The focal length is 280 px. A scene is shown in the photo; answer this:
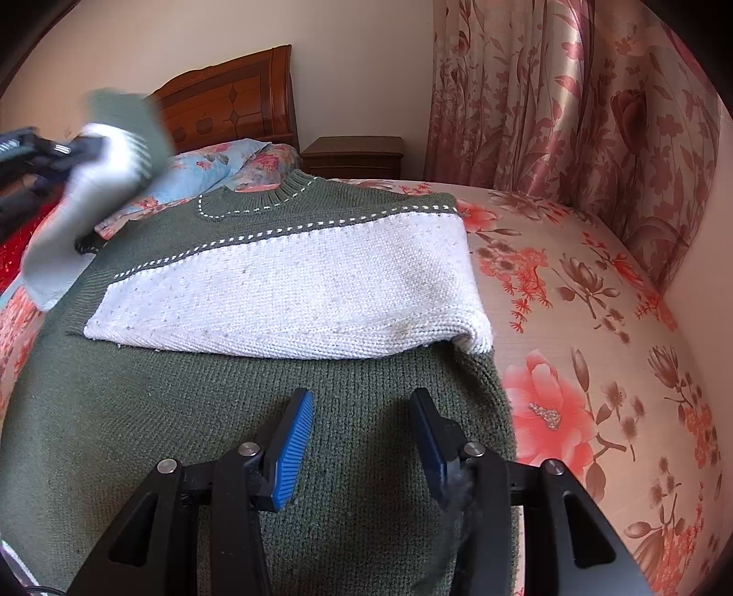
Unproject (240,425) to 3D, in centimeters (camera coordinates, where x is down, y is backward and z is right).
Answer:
(5.1, -12.1, -5.7)

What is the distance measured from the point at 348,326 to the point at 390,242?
0.238 ft

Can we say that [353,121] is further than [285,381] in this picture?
Yes

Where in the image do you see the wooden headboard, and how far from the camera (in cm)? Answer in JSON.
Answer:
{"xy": [233, 106], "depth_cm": 109.8}

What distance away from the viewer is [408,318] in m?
0.142

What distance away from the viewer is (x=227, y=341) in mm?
147

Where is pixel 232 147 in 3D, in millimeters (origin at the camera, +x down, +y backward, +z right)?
(-789, -1020, -577)

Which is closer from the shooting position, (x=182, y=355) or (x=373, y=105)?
(x=182, y=355)

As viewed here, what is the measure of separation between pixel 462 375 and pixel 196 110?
186.0 cm

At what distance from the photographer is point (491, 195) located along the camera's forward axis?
0.296m

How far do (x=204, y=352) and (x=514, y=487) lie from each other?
16.7cm

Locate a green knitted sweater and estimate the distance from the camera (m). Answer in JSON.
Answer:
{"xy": [192, 426], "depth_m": 0.118}

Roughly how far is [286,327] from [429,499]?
11.1 cm

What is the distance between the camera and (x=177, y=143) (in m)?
1.214

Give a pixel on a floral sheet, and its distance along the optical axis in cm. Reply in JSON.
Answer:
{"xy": [572, 348], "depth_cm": 14.9}

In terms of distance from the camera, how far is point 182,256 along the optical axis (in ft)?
0.651

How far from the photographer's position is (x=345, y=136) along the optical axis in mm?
1319

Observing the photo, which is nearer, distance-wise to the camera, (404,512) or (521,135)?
(404,512)

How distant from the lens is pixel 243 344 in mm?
146

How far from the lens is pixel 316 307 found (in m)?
0.157

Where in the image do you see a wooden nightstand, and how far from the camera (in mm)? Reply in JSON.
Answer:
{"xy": [352, 155], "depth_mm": 1110}
